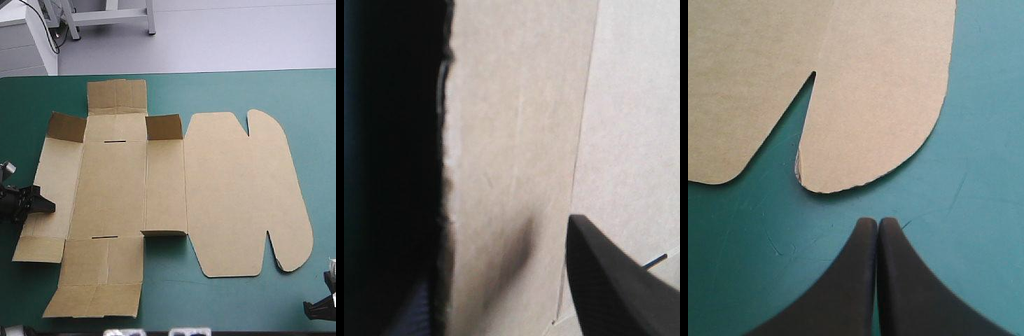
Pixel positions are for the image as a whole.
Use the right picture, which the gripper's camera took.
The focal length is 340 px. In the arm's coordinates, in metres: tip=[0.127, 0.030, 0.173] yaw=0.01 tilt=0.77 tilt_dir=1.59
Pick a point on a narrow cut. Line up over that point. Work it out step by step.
Narrow cut: pixel (812, 79)
Spot straight below the gripper: (874, 266)
Error right in the picture ≈ -0.049 m
Error up in the picture ≈ 0.132 m
Picture right, in the arm's axes = (cos(yaw), sin(yaw)) = (cos(0.01), sin(0.01)) = (1.000, 0.010)
Picture up, in the arm's axes = (-sin(yaw), cos(yaw)) = (-0.010, 1.000)
Move = error right × picture right + error up × picture up = -0.049 × (1.000, 0.010) + 0.132 × (-0.010, 1.000) = (-0.050, 0.132) m
Target = tip + move = (0.127, 0.030) + (-0.050, 0.132) = (0.077, 0.162) m
Distance to move = √((-0.050)² + 0.132²) = 0.141 m
Already lined up (within 0.02 m)? 0.141 ≥ 0.02, so no
